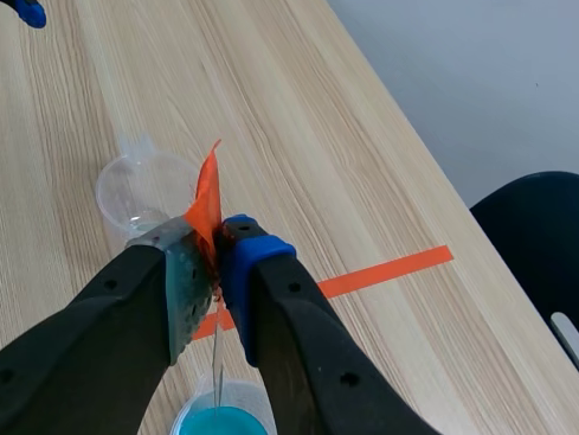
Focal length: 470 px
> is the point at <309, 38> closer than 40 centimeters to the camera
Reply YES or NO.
NO.
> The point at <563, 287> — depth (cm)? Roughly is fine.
60 centimeters.
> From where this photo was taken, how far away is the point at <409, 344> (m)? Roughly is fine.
0.49 meters.
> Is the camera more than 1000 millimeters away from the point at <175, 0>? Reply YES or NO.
NO.
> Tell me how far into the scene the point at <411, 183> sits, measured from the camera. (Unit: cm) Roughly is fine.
61 centimeters.
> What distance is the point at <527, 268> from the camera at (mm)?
622 millimeters.
